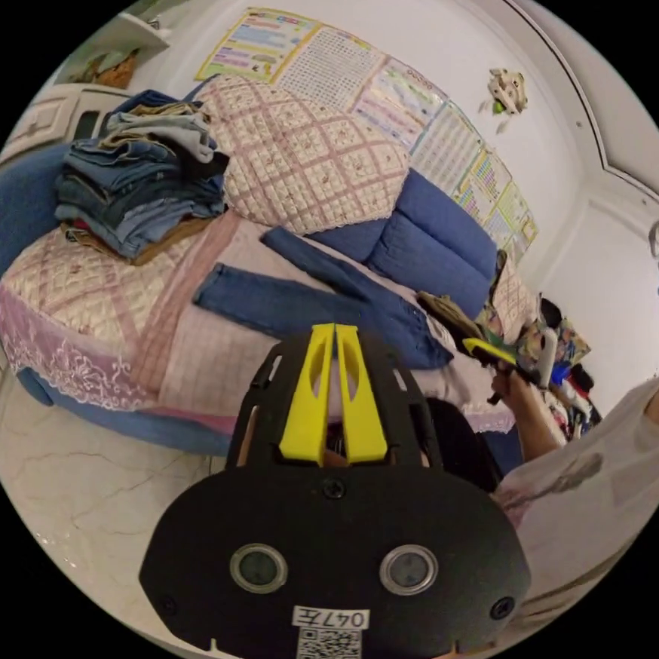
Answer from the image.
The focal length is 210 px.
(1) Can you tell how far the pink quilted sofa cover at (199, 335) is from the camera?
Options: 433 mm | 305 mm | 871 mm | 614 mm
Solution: 305 mm
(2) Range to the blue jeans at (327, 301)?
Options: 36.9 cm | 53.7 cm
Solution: 53.7 cm
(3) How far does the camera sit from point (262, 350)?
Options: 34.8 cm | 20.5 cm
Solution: 34.8 cm
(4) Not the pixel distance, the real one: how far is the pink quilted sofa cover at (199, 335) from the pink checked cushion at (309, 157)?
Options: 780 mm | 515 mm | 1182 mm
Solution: 780 mm
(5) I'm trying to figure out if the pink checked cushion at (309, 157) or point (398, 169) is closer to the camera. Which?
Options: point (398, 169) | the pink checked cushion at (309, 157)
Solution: the pink checked cushion at (309, 157)
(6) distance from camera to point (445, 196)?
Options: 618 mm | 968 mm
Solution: 968 mm
